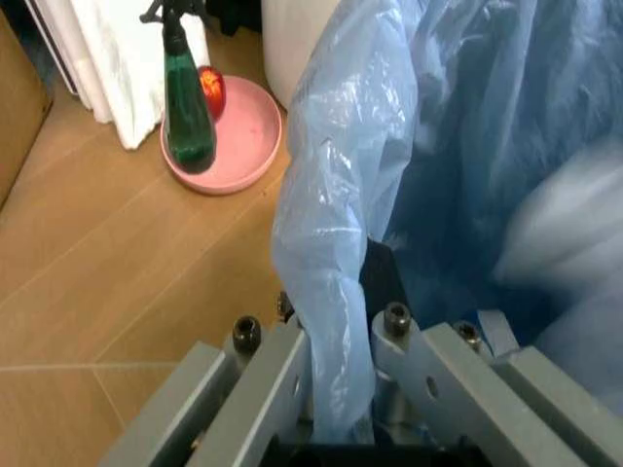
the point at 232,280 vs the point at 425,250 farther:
The point at 232,280.
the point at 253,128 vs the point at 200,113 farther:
The point at 253,128.
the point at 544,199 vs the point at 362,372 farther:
The point at 544,199.
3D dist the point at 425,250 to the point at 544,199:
2.9 inches.
